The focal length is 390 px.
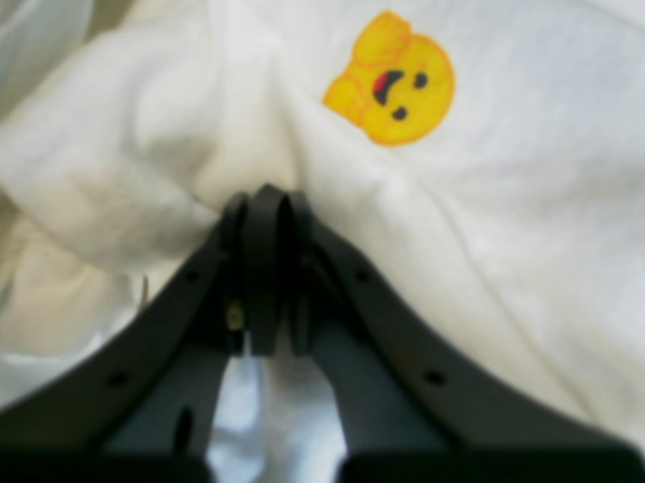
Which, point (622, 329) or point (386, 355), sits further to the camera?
point (622, 329)

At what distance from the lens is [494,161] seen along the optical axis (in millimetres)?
117

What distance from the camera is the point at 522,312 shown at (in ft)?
0.396

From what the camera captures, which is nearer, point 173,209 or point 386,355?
point 386,355

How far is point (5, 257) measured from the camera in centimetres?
12.7

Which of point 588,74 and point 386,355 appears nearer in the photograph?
point 386,355

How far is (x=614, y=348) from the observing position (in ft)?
0.393

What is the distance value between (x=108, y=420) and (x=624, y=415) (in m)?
0.137

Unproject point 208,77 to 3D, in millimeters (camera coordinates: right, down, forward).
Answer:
(-35, -51, 116)

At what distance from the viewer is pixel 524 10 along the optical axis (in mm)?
118

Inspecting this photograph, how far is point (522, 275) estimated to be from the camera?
121mm

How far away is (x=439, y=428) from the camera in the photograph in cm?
5.2

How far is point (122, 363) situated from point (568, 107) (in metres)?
0.135

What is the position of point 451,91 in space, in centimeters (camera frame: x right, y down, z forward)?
(3.6, -4.3, 11.6)

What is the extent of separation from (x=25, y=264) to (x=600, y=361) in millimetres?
187

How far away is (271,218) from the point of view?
0.100 m

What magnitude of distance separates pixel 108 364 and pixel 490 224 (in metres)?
0.108

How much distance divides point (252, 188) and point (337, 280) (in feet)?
0.166

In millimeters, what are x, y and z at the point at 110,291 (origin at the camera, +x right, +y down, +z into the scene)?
(-72, 17, 124)

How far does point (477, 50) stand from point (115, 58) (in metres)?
0.109

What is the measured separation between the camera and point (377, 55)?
0.373 feet
